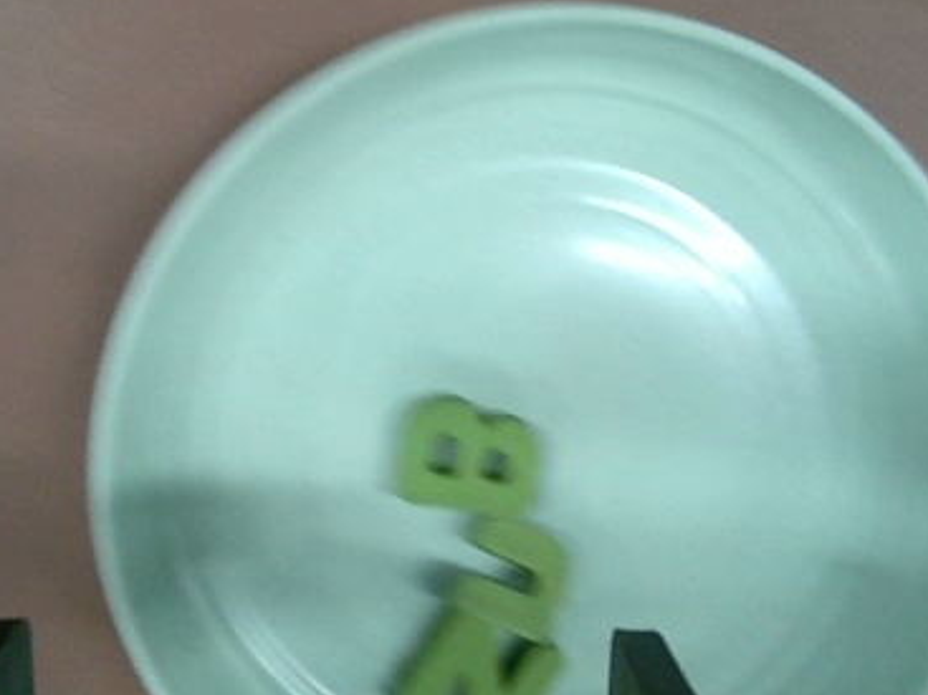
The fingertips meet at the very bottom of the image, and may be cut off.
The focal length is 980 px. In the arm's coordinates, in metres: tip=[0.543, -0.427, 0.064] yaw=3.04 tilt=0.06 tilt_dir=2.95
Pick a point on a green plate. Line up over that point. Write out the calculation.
Green plate: pixel (610, 228)
Going straight down, the gripper lands at: (324, 546)
Offset right in the image ≈ 0.067 m
Offset up in the image ≈ 0.072 m
Image right, in the arm's axes = (cos(yaw), sin(yaw)) = (cos(3.04), sin(3.04)) = (-0.995, 0.101)
Image up, in the arm's axes = (-sin(yaw), cos(yaw)) = (-0.101, -0.995)
Move = offset right × image right + offset up × image up = 0.067 × (-0.995, 0.101) + 0.072 × (-0.101, -0.995) = (-0.074, -0.065) m
Target = tip + move = (0.543, -0.427) + (-0.074, -0.065) = (0.469, -0.492) m
Distance to move = √((-0.074)² + (-0.065)²) = 0.098 m
Already lined up (within 0.02 m)? 0.098 ≥ 0.02, so no
